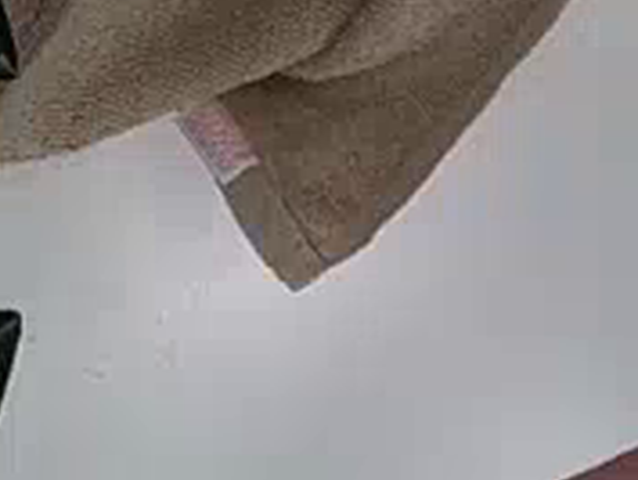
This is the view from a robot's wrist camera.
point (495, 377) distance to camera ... 0.428m
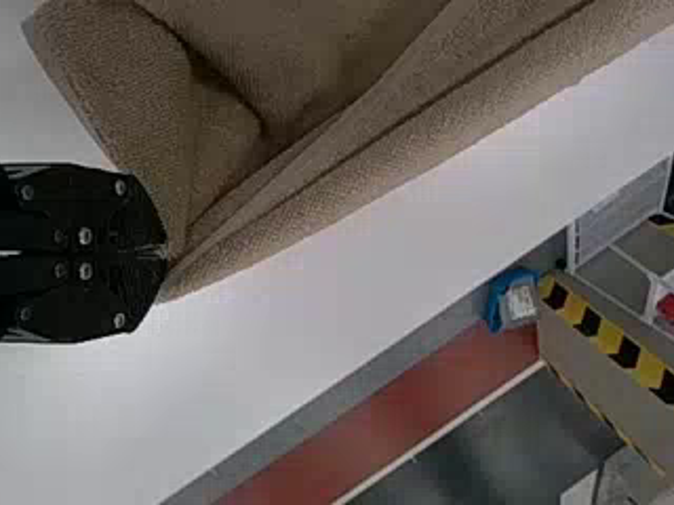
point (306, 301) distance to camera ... 0.442m
